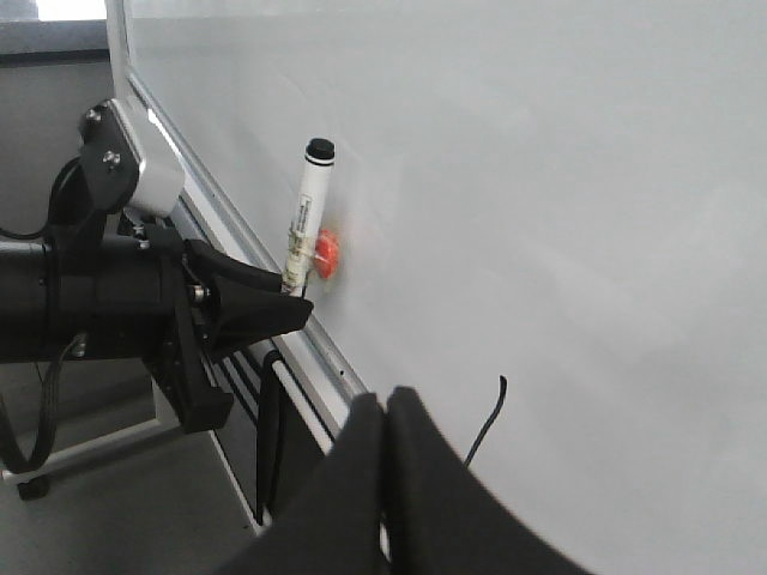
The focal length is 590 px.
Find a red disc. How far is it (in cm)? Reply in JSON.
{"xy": [326, 248], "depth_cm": 34.2}
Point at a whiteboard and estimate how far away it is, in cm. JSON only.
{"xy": [547, 212], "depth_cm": 21.4}
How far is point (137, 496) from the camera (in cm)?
119.1
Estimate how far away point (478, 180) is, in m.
0.24
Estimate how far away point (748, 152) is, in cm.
15.4
